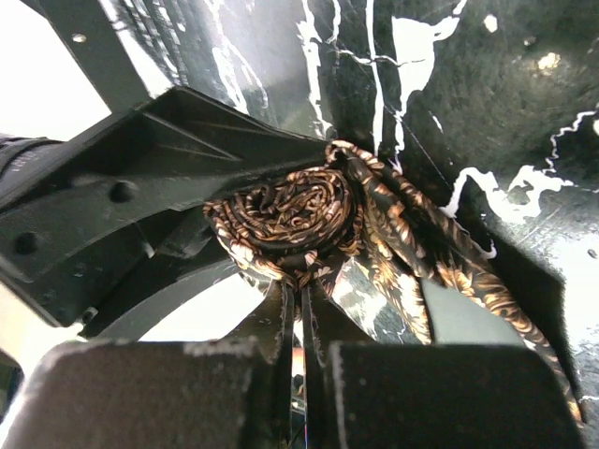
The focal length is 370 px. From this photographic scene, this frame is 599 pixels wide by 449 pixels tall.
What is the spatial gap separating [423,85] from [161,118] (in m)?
0.11

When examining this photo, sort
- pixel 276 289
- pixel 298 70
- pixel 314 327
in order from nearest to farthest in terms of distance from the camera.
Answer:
pixel 314 327
pixel 276 289
pixel 298 70

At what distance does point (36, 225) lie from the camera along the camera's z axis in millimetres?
115

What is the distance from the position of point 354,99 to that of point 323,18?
0.087 ft

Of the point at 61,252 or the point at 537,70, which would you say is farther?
the point at 61,252

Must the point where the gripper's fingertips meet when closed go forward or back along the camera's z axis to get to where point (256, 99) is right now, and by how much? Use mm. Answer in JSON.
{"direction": "forward", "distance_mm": 53}

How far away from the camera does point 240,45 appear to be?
0.588 ft

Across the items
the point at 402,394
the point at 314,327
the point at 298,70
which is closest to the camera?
the point at 402,394

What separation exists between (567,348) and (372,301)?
5.45 inches

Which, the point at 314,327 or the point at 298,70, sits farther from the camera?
the point at 298,70

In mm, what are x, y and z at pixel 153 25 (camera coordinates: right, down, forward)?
(-128, -174, 311)

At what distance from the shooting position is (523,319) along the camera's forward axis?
10.6cm

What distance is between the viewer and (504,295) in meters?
0.11

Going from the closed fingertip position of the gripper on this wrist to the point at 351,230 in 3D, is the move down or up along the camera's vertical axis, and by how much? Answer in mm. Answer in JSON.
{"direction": "up", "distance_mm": 19}

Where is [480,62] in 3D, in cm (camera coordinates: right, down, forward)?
(3.7, -3.5, 7.6)

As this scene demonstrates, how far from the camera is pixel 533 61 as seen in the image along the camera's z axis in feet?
0.22

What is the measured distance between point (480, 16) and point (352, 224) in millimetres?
80

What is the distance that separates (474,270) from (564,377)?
0.04 metres

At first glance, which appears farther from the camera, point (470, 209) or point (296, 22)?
point (296, 22)

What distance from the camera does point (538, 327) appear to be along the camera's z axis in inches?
4.31

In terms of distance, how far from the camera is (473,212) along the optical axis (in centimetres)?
10.5

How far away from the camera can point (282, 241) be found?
0.13 meters

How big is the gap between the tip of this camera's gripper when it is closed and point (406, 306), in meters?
0.05

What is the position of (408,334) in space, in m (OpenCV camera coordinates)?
(0.062, 0.062, 0.214)

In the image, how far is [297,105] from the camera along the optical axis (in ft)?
0.54

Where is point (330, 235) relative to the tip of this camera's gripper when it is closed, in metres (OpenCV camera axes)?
(0.012, -0.017, -0.016)
